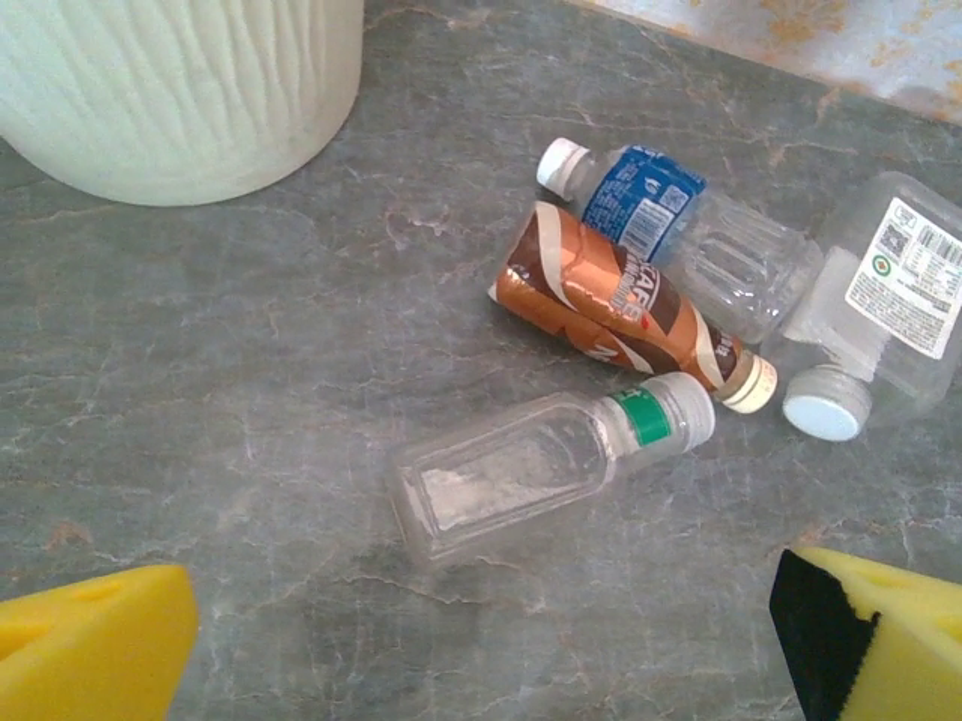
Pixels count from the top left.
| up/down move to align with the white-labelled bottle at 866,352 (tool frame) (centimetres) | down: 6 |
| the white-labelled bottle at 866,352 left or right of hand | right |
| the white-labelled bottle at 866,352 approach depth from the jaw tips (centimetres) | 21 |
